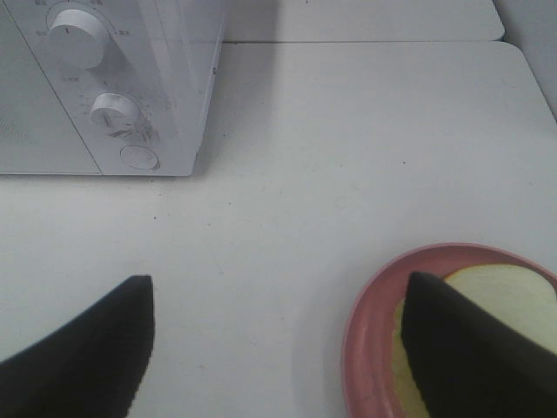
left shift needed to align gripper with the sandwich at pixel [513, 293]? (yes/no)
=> no
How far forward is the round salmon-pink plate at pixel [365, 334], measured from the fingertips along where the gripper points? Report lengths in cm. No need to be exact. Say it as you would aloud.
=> eighteen centimetres
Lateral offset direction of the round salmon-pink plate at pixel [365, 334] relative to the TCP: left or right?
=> right
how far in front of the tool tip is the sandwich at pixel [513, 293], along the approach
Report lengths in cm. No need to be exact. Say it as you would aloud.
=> seventeen centimetres
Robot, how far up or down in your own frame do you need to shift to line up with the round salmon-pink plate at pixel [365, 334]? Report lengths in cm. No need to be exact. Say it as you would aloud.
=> down by sixteen centimetres
